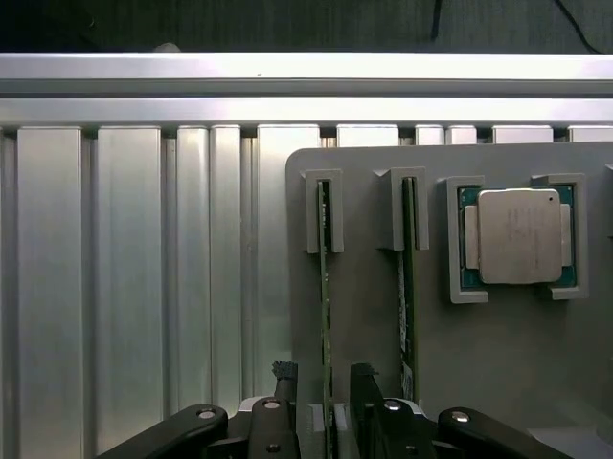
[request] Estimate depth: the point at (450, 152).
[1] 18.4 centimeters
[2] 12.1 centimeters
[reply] [1] 18.4 centimeters
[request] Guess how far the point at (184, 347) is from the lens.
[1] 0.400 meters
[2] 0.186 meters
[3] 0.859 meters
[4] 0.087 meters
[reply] [2] 0.186 meters
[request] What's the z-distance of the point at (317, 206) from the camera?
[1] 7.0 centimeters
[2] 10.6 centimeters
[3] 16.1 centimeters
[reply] [3] 16.1 centimeters
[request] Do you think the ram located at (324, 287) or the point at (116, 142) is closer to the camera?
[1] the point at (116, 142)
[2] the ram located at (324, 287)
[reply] [2] the ram located at (324, 287)
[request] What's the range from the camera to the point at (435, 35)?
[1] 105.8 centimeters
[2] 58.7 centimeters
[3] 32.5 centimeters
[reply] [1] 105.8 centimeters
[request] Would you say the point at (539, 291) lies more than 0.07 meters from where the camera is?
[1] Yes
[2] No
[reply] [1] Yes
